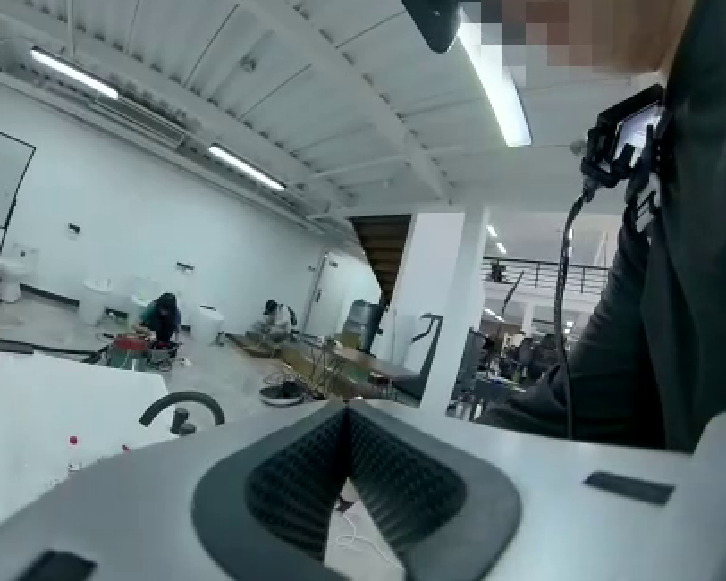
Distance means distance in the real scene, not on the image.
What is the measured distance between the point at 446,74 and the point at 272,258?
4381 millimetres

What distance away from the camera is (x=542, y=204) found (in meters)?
2.454

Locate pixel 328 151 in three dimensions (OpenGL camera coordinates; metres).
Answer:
(-0.418, 1.726, -3.054)

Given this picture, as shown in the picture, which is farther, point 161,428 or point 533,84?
point 533,84

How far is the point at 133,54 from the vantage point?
1589 millimetres

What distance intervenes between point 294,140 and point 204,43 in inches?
59.69

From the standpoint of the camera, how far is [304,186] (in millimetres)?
4096

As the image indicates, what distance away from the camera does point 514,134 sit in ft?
5.244

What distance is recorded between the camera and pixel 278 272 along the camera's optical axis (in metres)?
5.262

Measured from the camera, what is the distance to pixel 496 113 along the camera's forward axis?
4.809 ft

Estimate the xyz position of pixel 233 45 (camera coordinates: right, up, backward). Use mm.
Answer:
(-1056, 2034, -1581)

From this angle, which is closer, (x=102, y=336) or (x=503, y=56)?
(x=503, y=56)

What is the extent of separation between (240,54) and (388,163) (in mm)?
1963

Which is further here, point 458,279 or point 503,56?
point 458,279

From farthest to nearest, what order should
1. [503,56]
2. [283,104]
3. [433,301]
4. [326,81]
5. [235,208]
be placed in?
1. [235,208]
2. [433,301]
3. [283,104]
4. [326,81]
5. [503,56]

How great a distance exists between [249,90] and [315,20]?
1.179 meters

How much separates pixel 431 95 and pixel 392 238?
2.596m

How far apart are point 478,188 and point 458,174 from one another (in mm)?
299

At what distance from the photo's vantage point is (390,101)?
2015 millimetres

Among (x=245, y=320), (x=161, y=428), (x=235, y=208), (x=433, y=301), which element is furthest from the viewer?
(x=245, y=320)

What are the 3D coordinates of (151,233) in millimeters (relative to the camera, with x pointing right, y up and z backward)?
(-3258, 844, -3400)

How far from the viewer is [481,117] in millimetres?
1918

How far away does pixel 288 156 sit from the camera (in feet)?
10.871
